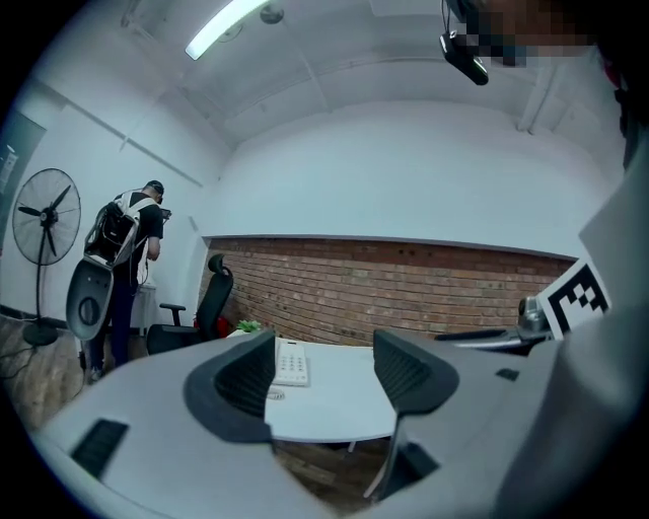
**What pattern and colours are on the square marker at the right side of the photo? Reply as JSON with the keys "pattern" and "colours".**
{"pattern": "blocky squares, like a fiducial tag", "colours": ["black", "white"]}

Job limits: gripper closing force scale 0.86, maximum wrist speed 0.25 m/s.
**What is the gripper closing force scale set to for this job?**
0.86

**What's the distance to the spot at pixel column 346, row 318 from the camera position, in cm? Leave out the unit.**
98.5

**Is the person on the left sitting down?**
No, the person on the left is standing.

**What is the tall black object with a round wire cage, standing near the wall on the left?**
A pedestal fan

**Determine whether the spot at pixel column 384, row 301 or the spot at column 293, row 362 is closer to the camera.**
spot at column 293, row 362

